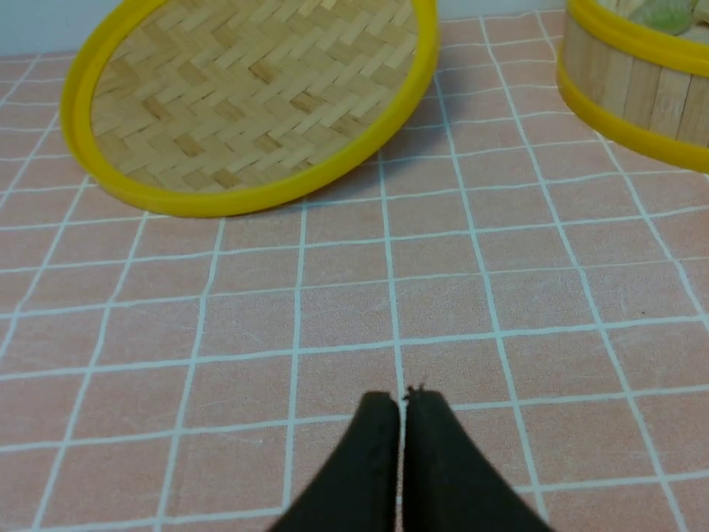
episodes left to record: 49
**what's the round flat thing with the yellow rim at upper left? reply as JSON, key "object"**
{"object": "woven bamboo steamer lid"}

**Can you tell how far the spot at (694, 111) is from the camera in centimetres?**
37.1 cm

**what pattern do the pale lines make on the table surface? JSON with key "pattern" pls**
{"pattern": "grid"}

**Need depth of the spot at (337, 112) from the camera. I need it in centimetres.**
42.7 cm

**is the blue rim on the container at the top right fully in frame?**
rim's yellow, not blue, and it's cut off

**Where along the depth axis is the woven lid at (251, 97), counting from the camera in centimetres?**
46.9 cm

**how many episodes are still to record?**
49 episodes

